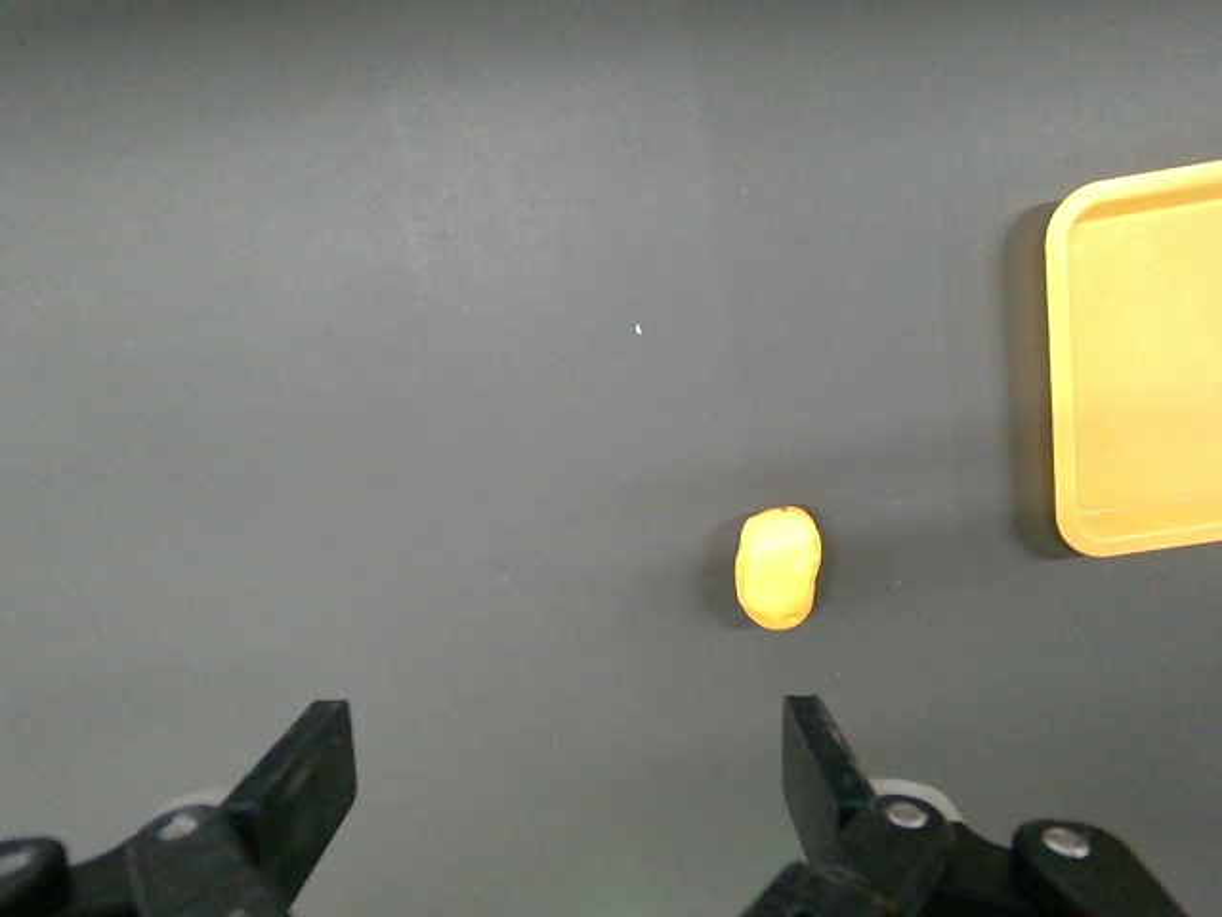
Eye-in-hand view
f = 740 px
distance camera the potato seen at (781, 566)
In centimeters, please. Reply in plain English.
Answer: The camera is separated from the potato seen at (781, 566) by 52.0 cm.
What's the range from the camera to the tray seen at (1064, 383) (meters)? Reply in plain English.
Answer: The tray seen at (1064, 383) appears at a camera distance of 0.516 m.
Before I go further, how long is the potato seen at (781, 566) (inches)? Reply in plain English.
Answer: Measured along its longest side, the potato seen at (781, 566) is about 3.5 in.
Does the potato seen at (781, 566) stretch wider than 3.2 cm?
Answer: yes
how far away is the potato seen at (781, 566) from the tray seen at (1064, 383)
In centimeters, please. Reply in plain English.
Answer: The straight-line distance between the tray seen at (1064, 383) and the potato seen at (781, 566) is 23.7 cm.
